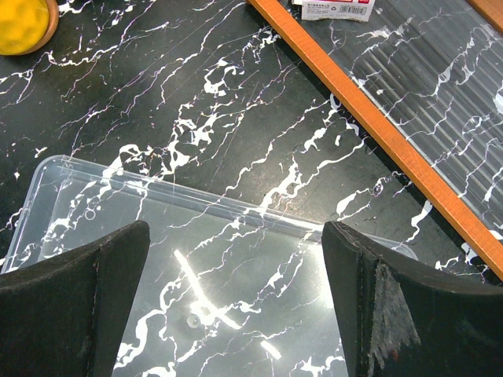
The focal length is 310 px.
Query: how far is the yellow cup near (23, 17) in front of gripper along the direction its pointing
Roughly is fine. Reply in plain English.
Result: Roughly 0.25 m ahead of the tips.
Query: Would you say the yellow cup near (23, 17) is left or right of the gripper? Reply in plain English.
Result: Confirmed: left.
